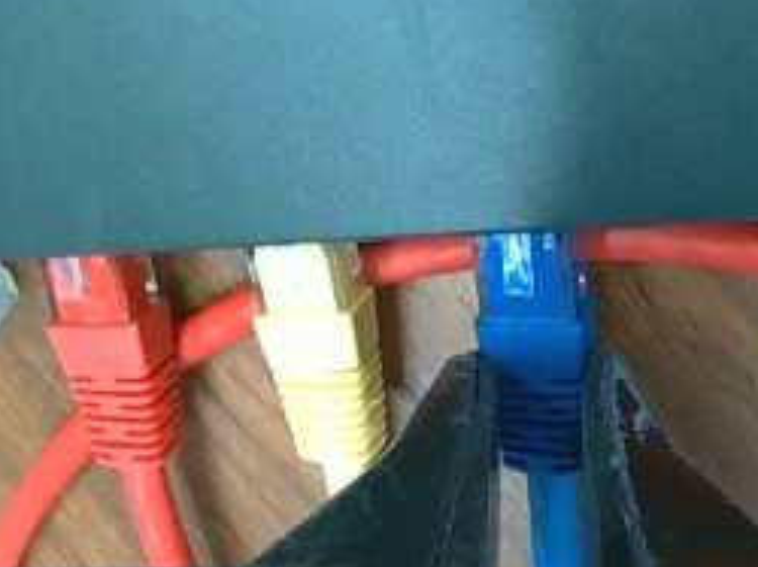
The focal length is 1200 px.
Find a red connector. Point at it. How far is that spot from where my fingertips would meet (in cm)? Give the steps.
Where the fingertips would meet: at (540, 371), depth: about 14.9 cm
Red connector: at (113, 338), depth: about 15.4 cm
Ahead = object depth - fingertip depth = 15.4 - 14.9 = 0.5 cm
Right of the fingertips: about -5.5 cm
Down from the fingertips: about -0.4 cm
Straight-line distance = sqrt(ahead^2 + right^2 + down^2) = sqrt(0.5^2 + (-5.5)^2 + (-0.4)^2) = 5.5 cm
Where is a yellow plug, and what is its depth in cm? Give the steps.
Position in the image: (322, 322)
Edges: (273, 373), (381, 359)
Size in the image = sqrt((381 - 273)^2 + (373 - 359)^2) = 109 px
Real size: about 1.4 cm
Distance = focal length * real size / size in the image = 1200 * 1.4 / 109 = 15.4 cm
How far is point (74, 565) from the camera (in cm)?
18.7
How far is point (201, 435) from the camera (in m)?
0.174
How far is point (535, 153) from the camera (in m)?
0.123
